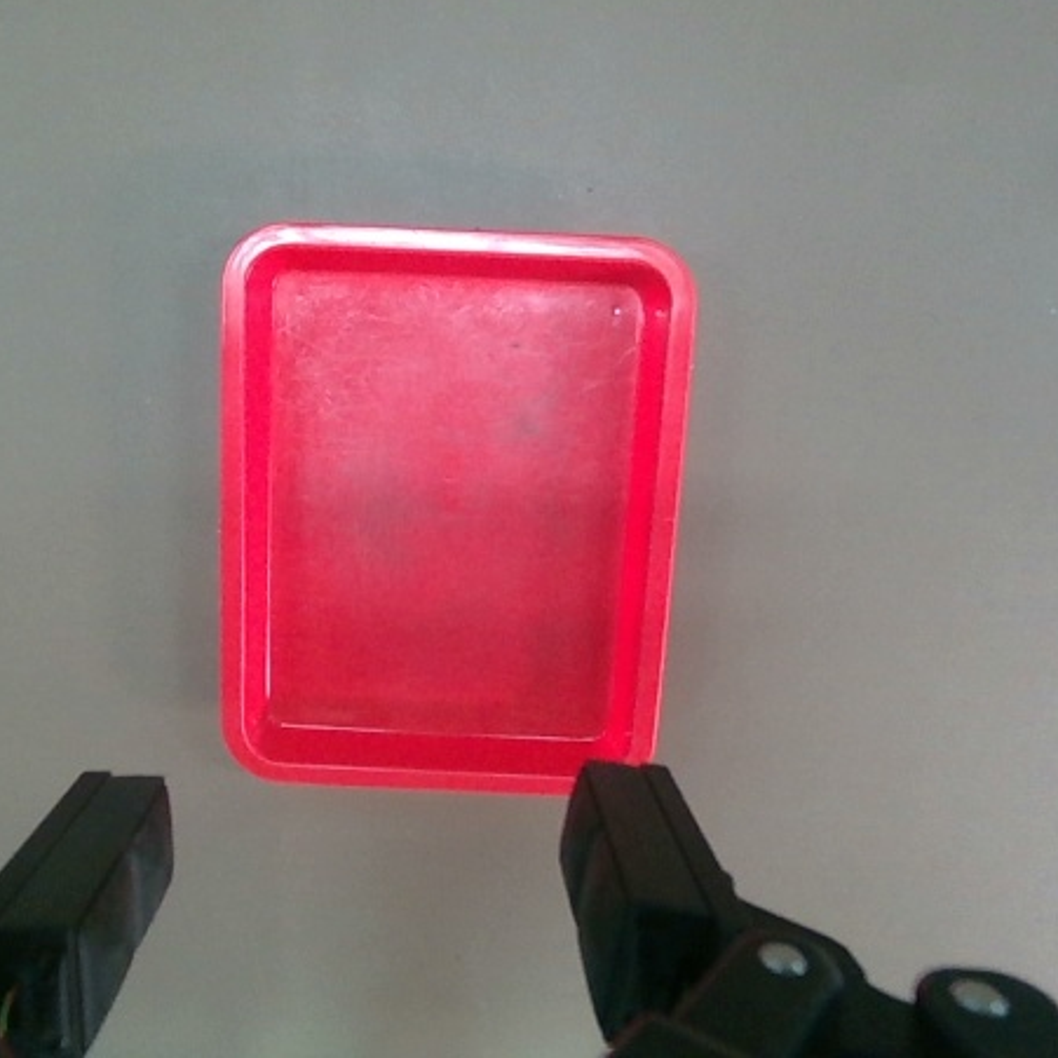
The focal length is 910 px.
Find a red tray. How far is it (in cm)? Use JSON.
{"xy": [456, 407], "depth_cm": 54.5}
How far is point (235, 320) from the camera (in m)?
0.516
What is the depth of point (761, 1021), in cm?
10.7
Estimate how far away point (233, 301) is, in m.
0.514
